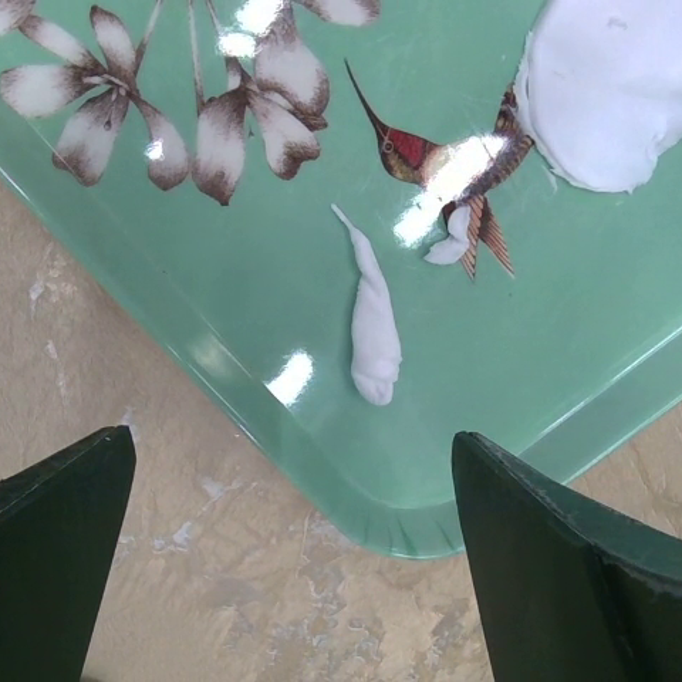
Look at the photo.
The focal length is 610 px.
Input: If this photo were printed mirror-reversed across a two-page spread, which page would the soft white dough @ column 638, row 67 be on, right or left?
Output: Left.
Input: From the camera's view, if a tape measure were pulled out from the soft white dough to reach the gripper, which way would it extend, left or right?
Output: Left.
